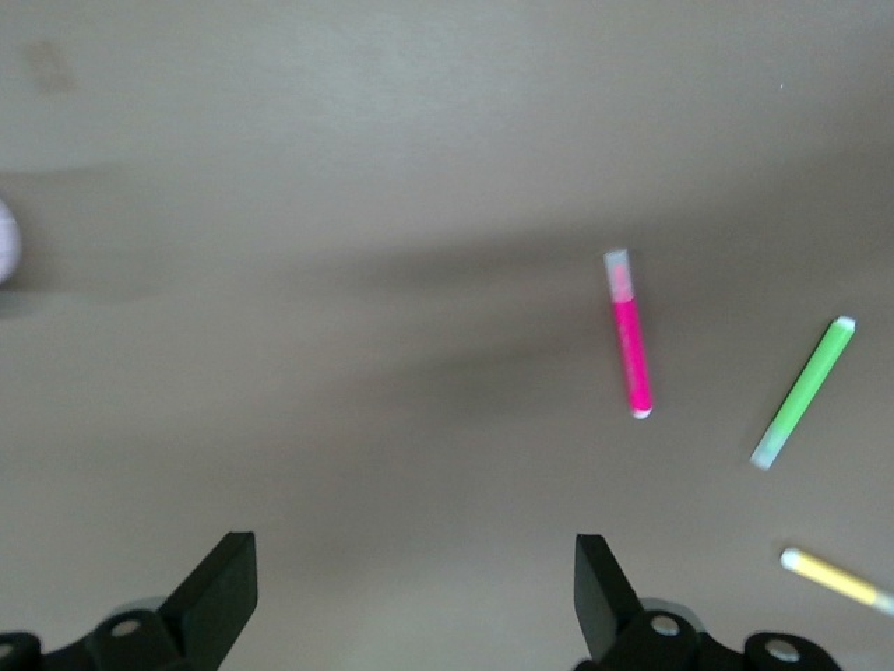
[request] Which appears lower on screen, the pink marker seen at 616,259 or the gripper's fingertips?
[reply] In the picture, the gripper's fingertips appear lower than the pink marker seen at 616,259.
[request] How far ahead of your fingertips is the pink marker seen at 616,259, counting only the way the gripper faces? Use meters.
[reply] Looks like 0.231 meters.
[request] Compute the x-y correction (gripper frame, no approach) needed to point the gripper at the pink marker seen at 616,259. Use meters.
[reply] You'd move 0.128 meters right and 0.101 meters up.
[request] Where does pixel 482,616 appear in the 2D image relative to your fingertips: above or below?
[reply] Pixel 482,616 appears below the fingertips in the 2D image.
